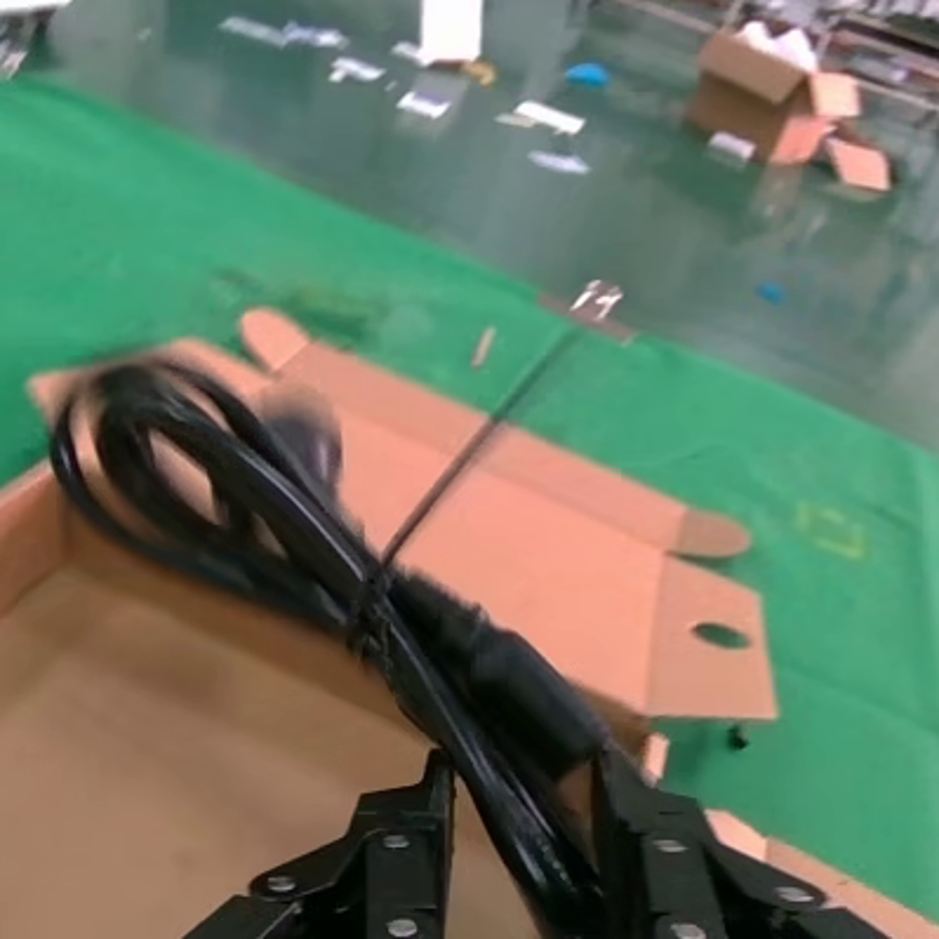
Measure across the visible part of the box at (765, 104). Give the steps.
Physical span ≈ 60.6 cm
Edges: (700, 80), (830, 129)
Span in the image = sqrt((830 - 700)^2 + (129 - 80)^2) = 139 px
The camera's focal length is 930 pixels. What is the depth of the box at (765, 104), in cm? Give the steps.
Depth = focal length * physical span / span in the image = 930 * 60.6 / 139 = 405.5 cm
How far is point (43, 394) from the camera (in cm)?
37.4
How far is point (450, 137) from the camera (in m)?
3.479
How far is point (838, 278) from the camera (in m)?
3.442
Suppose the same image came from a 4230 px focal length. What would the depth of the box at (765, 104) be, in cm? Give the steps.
Depth = focal length * physical span / span in the image = 4230 * 60.6 / 139 = 1844.2 cm
